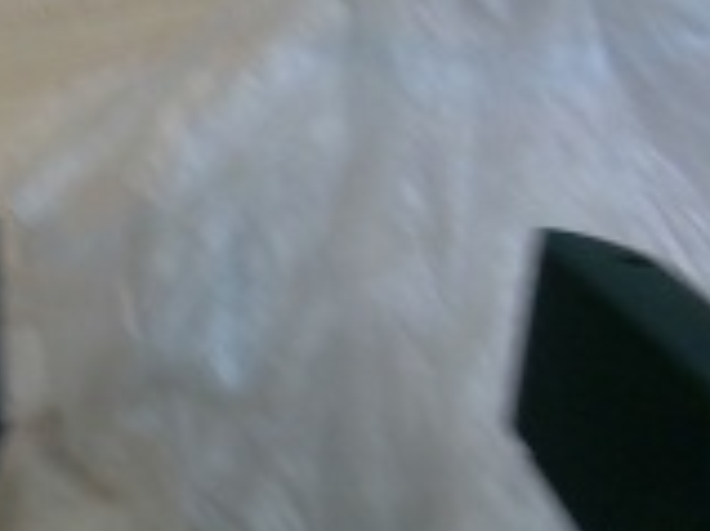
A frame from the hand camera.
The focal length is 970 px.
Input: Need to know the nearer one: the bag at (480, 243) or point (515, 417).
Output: point (515, 417)
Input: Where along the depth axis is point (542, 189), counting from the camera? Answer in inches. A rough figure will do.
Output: 6
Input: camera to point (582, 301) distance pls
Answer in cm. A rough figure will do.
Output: 9
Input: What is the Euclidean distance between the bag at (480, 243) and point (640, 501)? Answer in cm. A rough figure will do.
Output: 6
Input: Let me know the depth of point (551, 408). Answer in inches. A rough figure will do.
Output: 4
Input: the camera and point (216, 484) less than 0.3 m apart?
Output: Yes
